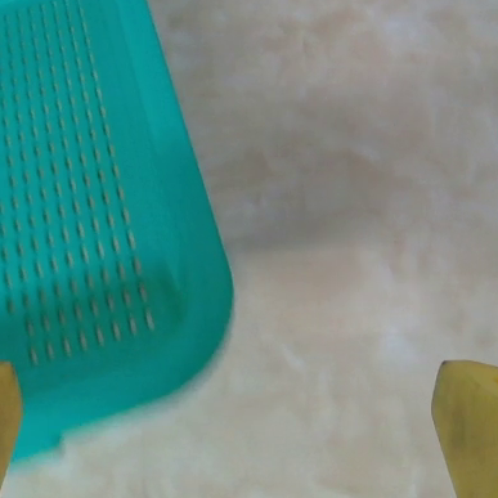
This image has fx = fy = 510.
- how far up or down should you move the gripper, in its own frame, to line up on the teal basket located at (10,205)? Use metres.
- down by 0.063 m
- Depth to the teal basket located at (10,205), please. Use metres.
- 0.298 m
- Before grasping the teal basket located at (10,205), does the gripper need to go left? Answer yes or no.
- yes
